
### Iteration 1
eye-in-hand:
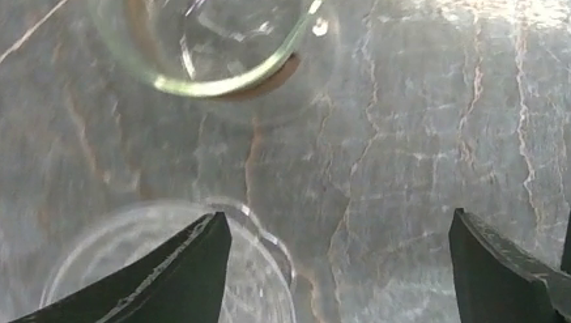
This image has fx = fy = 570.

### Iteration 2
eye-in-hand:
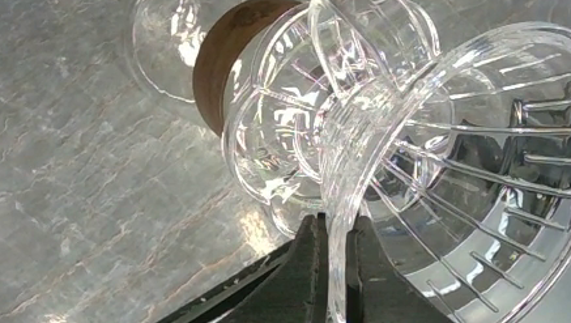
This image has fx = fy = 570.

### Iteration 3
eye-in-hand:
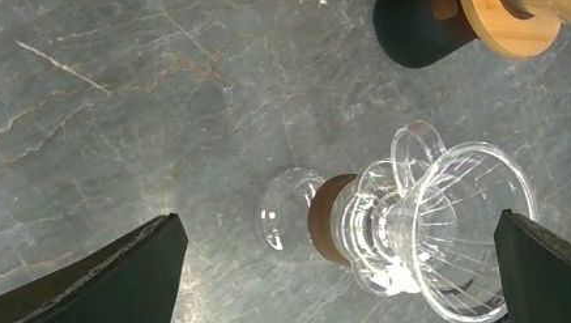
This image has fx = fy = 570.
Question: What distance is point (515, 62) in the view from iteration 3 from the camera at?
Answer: 64.7 cm.

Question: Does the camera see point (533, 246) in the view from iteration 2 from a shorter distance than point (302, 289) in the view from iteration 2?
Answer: No.

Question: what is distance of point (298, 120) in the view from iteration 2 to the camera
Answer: 19.2 cm.

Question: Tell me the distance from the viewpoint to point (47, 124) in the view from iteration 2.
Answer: 29.7 cm.

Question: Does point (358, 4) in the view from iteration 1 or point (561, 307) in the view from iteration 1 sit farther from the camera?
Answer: Point (358, 4) in the view from iteration 1.

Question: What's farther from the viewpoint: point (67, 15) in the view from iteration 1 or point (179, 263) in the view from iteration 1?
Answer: Point (67, 15) in the view from iteration 1.

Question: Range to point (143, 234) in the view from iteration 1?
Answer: 32.0 cm.

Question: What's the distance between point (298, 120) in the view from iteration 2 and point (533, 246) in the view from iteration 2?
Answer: 8.8 cm.

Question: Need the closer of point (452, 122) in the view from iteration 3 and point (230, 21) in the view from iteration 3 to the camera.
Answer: Point (230, 21) in the view from iteration 3.

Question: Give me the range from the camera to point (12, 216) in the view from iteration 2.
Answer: 30.8 cm.

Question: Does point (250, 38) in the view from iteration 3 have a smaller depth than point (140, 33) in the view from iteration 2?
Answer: No.

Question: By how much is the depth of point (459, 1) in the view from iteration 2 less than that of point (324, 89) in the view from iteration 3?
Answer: 12.5 cm.

